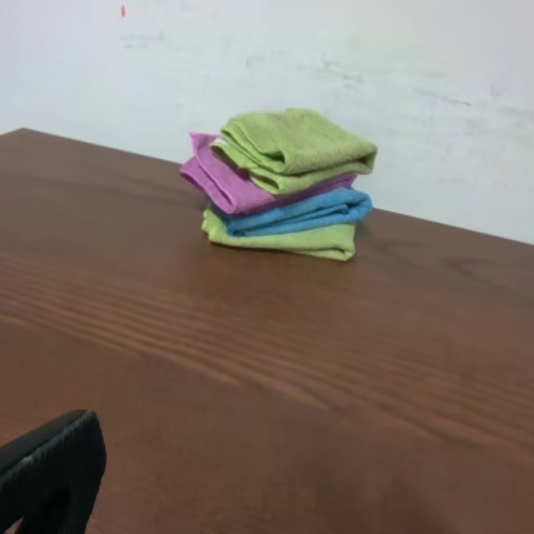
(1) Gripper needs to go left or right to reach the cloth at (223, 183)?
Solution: Left!
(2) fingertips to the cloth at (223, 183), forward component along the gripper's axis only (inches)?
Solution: Roughly 14.5 inches.
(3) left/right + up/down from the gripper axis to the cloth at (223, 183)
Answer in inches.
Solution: Left: 3.6 inches, down: 2.2 inches.
